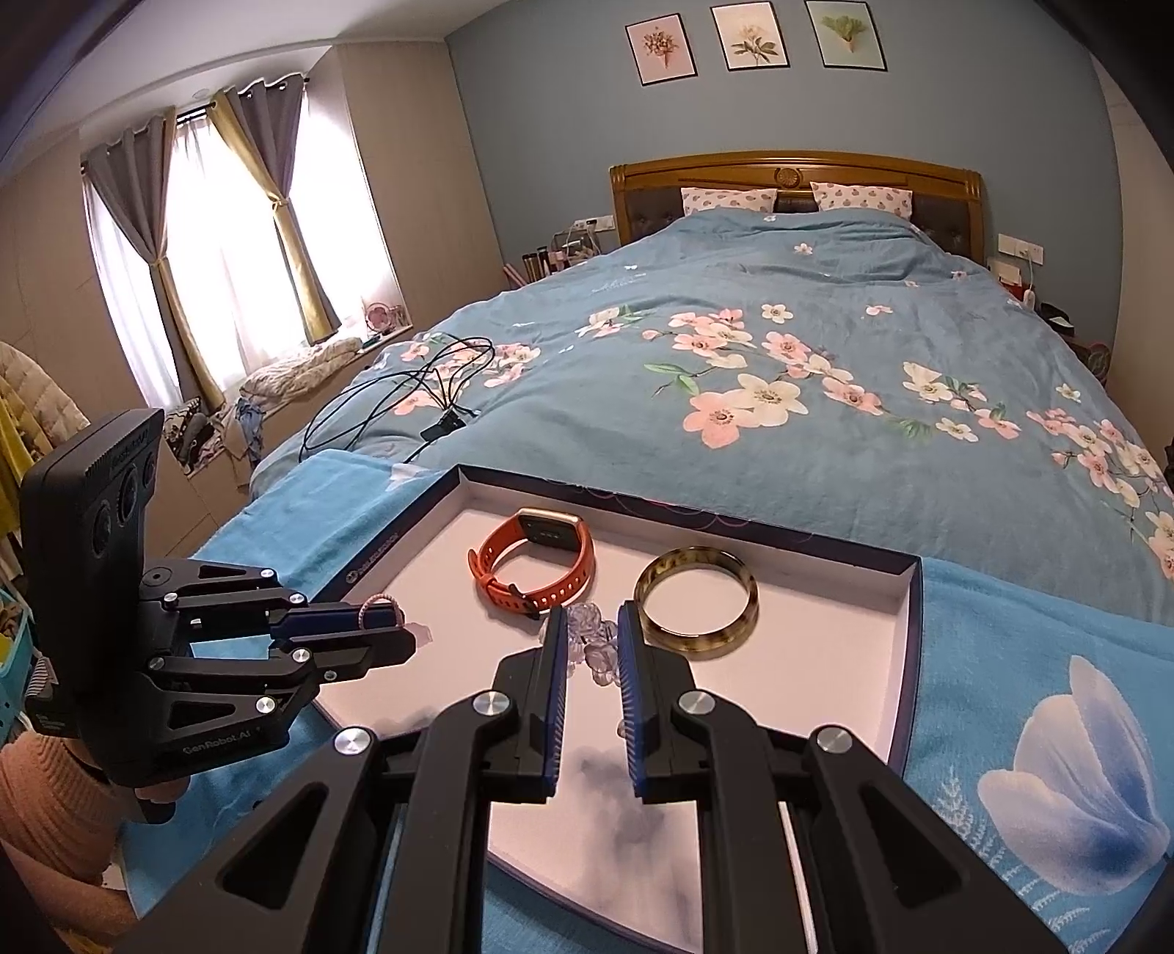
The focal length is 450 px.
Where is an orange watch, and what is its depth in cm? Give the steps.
Location: (548, 528)
Endpoints: (489, 599), (585, 523)
Size in pixels = √((585 − 489)² + (599 − 523)²) = 122 px
True size ≈ 6.7 cm
Depth = focal length × true size ÷ size in pixels = 450 × 6.7 ÷ 122 = 24.7 cm
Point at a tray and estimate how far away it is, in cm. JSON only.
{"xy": [833, 647], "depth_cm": 18.1}
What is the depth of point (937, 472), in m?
0.346
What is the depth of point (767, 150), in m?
1.429
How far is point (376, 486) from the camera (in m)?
0.383
